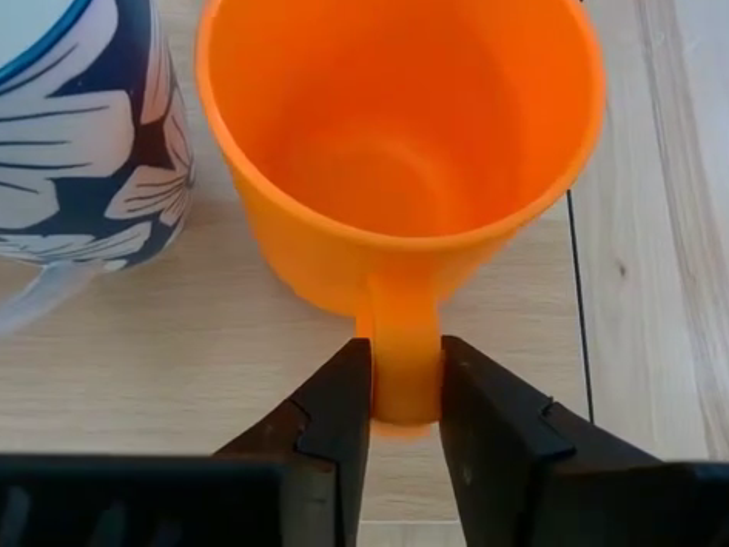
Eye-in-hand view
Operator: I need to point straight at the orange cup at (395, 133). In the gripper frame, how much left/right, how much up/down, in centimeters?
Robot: 0.2 cm right, 4.2 cm up
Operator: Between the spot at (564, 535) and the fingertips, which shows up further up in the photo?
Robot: the fingertips
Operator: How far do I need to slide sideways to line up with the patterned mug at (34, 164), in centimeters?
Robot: 7.3 cm left
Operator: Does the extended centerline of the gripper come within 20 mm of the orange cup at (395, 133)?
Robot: no
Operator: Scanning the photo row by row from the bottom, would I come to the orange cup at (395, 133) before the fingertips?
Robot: no
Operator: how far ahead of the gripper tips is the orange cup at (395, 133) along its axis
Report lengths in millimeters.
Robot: 91 mm
